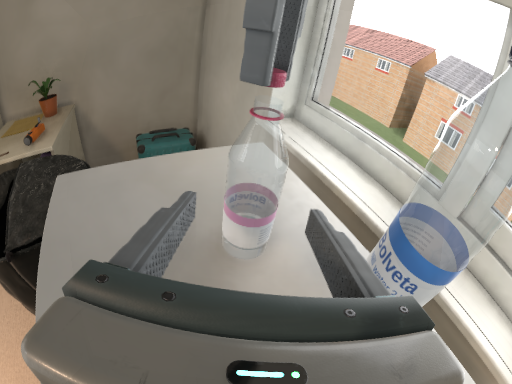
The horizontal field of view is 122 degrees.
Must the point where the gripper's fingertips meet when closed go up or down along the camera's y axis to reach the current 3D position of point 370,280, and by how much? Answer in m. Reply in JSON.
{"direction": "down", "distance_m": 0.026}

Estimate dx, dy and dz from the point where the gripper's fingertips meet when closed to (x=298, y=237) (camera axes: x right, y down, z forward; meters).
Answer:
(0.068, 0.051, 0.151)

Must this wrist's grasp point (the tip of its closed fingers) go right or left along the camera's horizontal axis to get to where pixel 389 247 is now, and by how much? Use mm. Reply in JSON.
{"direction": "right", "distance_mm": 140}

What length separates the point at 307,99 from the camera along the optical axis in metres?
0.824

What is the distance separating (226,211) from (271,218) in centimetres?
5.2

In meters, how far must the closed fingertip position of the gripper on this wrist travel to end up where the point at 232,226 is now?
0.077

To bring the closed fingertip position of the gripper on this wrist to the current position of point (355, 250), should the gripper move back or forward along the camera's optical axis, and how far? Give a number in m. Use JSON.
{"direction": "back", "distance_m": 0.069}

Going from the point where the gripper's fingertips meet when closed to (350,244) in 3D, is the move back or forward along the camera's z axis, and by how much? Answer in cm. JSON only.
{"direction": "back", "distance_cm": 6.2}

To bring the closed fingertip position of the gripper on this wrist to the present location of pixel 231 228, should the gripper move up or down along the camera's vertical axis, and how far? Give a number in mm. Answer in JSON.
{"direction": "down", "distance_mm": 24}

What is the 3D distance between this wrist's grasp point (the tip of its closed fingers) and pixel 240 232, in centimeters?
7.6

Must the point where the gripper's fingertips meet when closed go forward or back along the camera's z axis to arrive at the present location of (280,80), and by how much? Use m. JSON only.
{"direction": "back", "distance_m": 0.022}

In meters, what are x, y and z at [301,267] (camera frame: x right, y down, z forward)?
(0.062, 0.104, 0.315)

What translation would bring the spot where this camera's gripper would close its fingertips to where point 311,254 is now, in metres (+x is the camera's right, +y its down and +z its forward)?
(0.084, 0.072, 0.128)

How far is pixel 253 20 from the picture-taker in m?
0.143

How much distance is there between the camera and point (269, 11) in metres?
0.134

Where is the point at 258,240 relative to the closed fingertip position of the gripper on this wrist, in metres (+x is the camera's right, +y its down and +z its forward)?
(0.006, 0.040, 0.081)

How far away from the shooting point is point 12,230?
427 millimetres

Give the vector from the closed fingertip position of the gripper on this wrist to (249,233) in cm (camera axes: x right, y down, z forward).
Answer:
(-0.4, 2.9, 6.8)

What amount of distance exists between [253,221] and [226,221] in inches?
1.50

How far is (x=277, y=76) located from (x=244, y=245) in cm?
19.6
